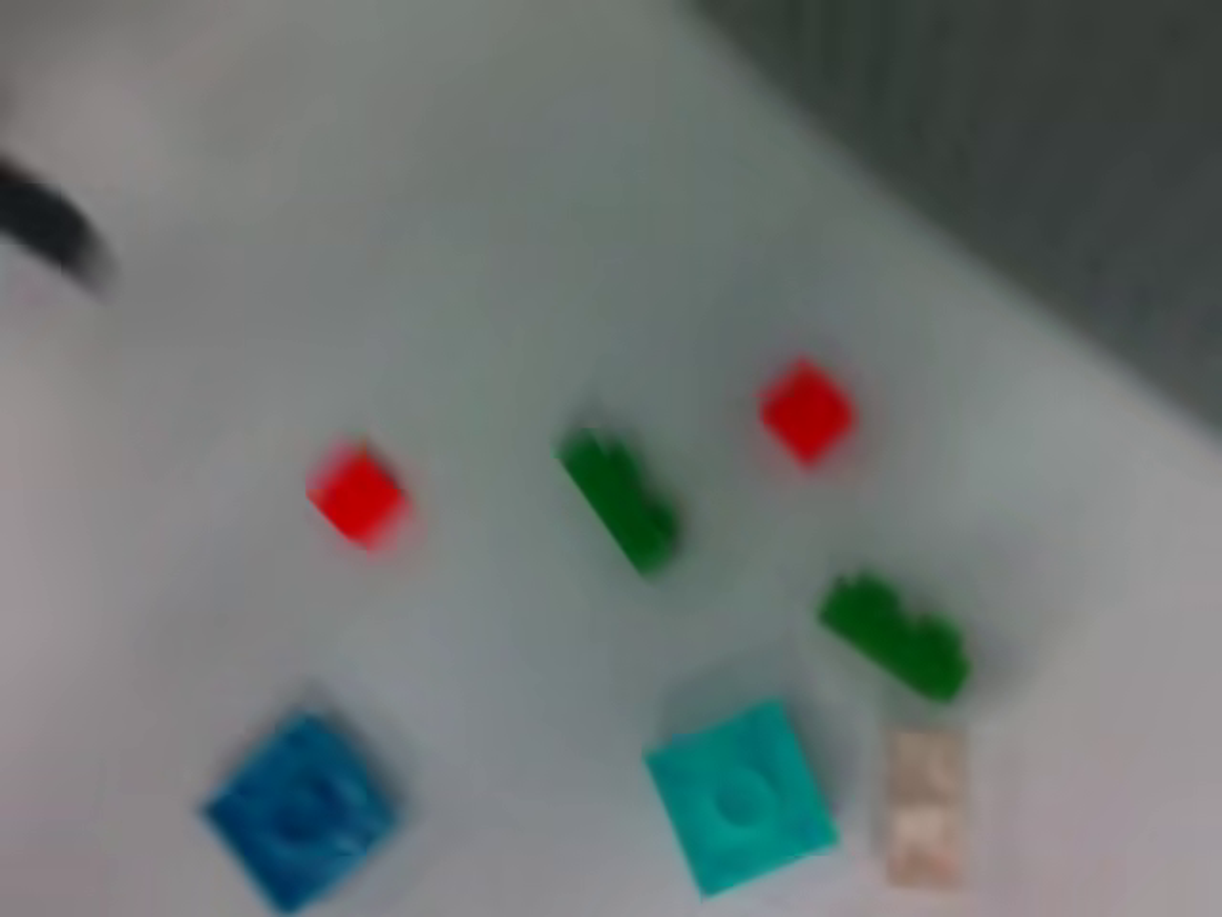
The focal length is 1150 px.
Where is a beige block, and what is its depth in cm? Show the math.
Location: (927, 805)
Edge pixels: (885, 806), (967, 808)
Span in the image = sqrt((967 - 885)^2 + (808 - 806)^2) = 82 px
Real span: about 1.6 cm
Depth = focal length * real span / span in the image = 1150 * 1.6 / 82 = 22.4 cm
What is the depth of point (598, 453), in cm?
25.3
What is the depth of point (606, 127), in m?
0.27
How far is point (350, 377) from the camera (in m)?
0.28
